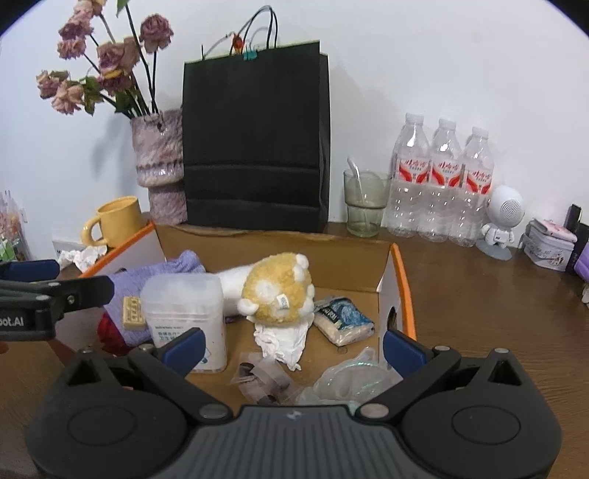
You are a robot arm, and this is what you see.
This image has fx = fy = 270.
Does the plush toy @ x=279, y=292 have to move farther from or closer to the camera to get to the cardboard box @ x=360, y=270?
Answer: Farther
If the black bag @ x=256, y=127 marks the destination, how far should the plush toy @ x=279, y=292 travel left/right, up/down and forward/back as the camera sees it? Answer in metres.
Answer: 0.048m to the left, then 0.239m up, then 0.174m forward
Which direction, right or left, would a robot push the cardboard box @ x=360, y=270 to get it to the black bag @ x=256, y=127?
Answer: Left
Would the gripper, opening to 0.2m, be wide enough for the plush toy?
Answer: Yes
When the black bag @ x=256, y=127 is moved to the cardboard box @ x=360, y=270, is the motion up or down in the image?
Answer: Down
